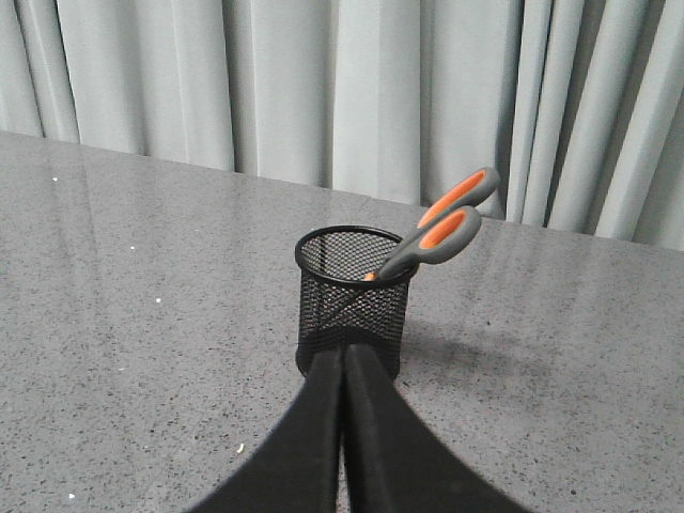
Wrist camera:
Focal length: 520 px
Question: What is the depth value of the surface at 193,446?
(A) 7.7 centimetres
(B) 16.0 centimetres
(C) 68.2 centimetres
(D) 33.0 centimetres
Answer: D

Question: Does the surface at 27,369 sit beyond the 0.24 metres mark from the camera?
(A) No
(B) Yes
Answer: B

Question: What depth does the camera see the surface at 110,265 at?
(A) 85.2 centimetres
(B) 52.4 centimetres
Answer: B

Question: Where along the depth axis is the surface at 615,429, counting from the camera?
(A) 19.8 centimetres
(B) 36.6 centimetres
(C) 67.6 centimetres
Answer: B

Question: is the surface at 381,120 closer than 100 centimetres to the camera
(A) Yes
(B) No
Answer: A

